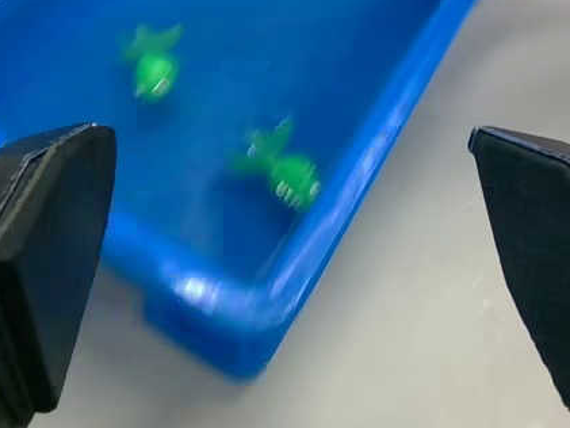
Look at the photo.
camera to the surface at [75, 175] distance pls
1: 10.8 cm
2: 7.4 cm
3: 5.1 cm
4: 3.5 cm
2: 7.4 cm
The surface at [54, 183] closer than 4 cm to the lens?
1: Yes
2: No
2: No
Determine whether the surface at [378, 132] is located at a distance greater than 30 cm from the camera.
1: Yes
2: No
2: No
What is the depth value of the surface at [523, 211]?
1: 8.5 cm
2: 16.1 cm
1: 8.5 cm
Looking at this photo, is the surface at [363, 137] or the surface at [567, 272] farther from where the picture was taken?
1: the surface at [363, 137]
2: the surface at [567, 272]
1: the surface at [363, 137]
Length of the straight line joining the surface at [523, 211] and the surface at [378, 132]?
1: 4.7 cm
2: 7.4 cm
2: 7.4 cm
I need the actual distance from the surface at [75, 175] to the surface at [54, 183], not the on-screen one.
0.8 cm
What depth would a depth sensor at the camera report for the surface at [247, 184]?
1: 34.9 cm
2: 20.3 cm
2: 20.3 cm
